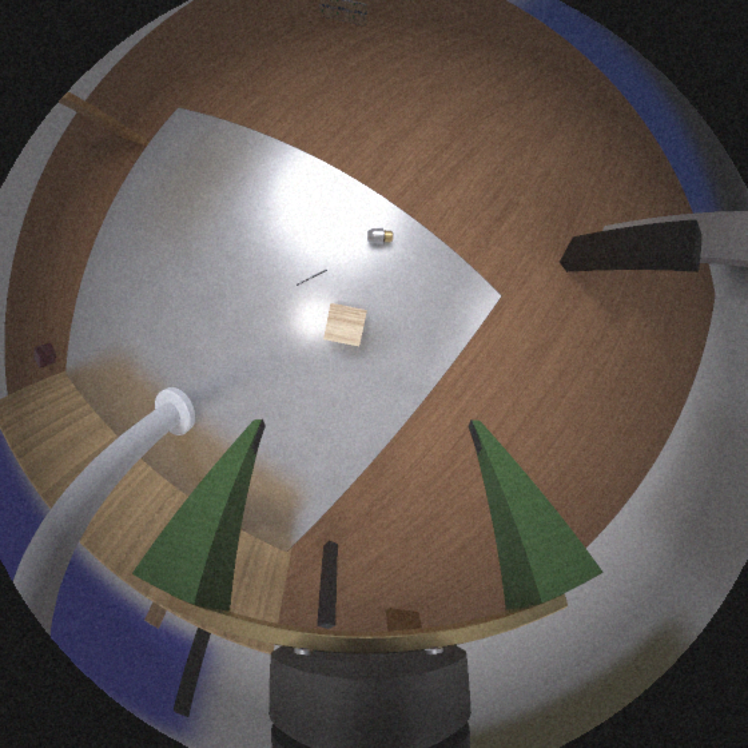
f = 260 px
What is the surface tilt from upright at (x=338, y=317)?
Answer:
90 degrees.
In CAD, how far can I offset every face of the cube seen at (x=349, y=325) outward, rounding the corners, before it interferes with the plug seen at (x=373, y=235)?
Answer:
9.5 cm.
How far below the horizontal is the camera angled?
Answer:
74 degrees.
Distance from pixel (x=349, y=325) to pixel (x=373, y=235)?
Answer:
13.0 cm.
